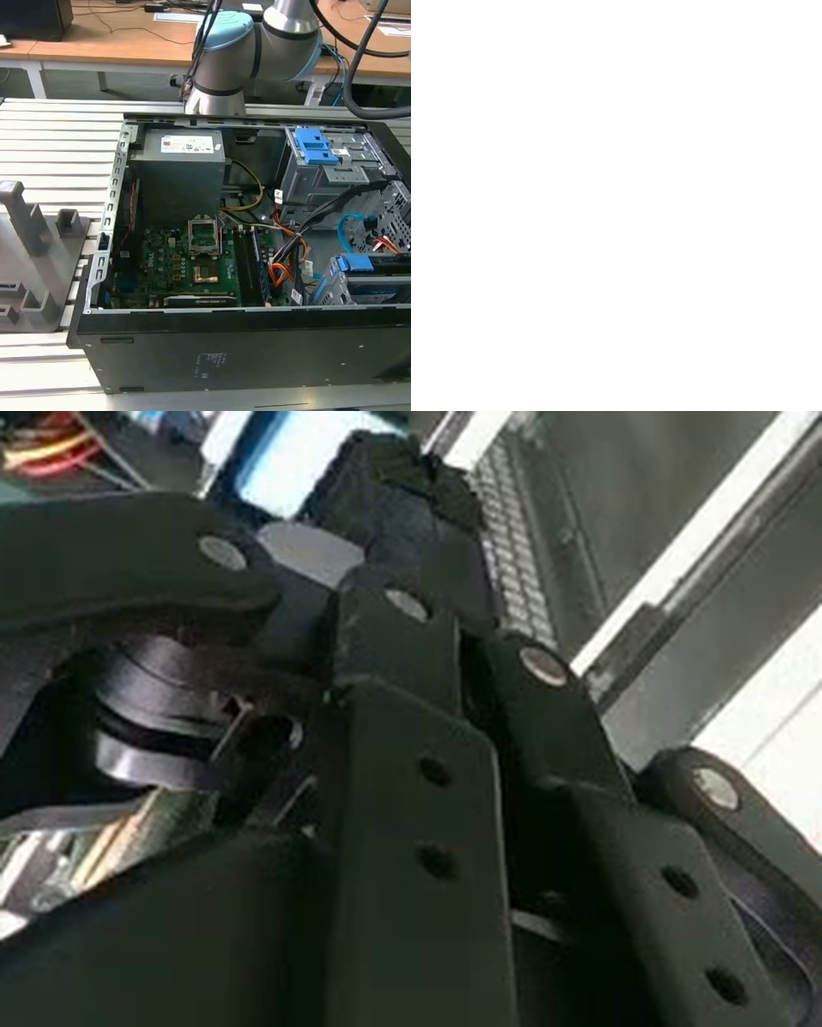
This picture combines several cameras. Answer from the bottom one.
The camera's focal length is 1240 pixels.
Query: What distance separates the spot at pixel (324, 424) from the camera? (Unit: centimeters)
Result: About 21.5 centimeters
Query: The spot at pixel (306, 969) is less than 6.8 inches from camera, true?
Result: Yes
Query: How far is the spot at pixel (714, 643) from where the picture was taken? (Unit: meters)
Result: About 0.227 meters
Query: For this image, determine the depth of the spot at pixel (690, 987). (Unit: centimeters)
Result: About 8.6 centimeters
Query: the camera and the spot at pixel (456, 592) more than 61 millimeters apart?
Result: Yes
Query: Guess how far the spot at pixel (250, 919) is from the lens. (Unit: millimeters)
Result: About 81 millimeters
